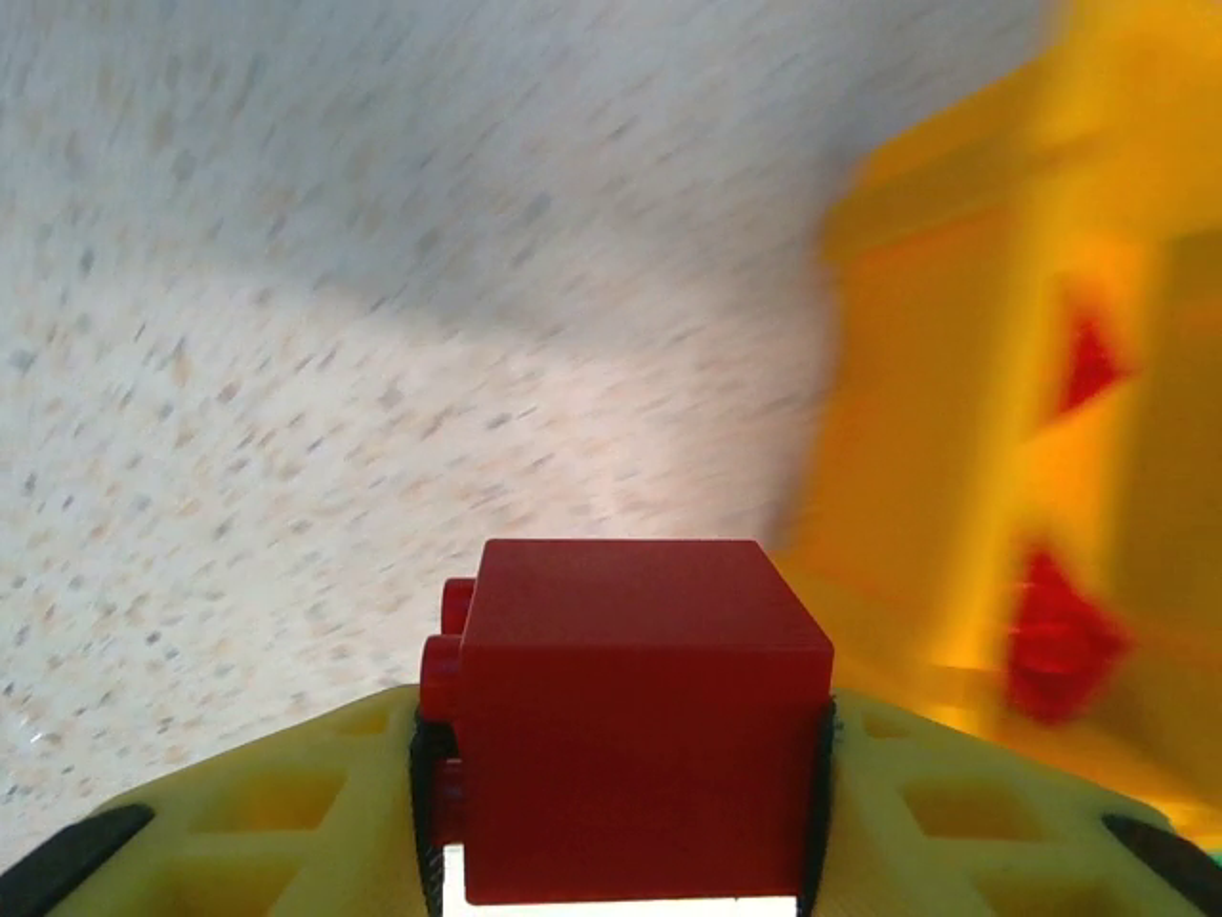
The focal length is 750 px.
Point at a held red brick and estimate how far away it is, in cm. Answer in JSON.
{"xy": [631, 738], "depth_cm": 7.9}
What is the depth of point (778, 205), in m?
0.192
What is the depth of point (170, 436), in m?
0.166
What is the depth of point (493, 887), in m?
0.081
